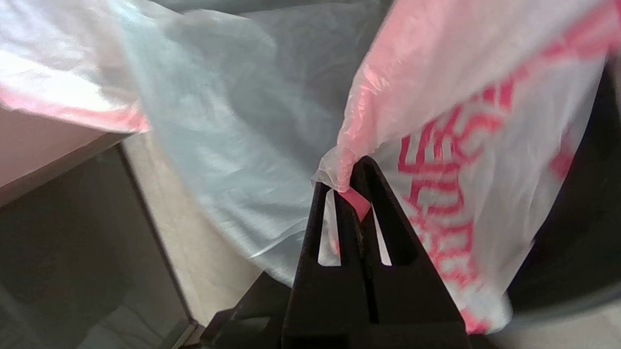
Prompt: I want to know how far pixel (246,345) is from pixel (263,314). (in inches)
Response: 1.6 inches

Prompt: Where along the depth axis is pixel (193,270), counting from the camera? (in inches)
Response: 34.9 inches

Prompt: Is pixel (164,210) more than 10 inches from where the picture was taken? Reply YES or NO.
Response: YES

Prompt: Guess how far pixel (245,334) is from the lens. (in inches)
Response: 16.3 inches

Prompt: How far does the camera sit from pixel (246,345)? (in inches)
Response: 15.7 inches

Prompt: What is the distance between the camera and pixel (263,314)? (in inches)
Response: 16.8 inches

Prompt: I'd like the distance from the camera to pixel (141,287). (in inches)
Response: 36.7 inches

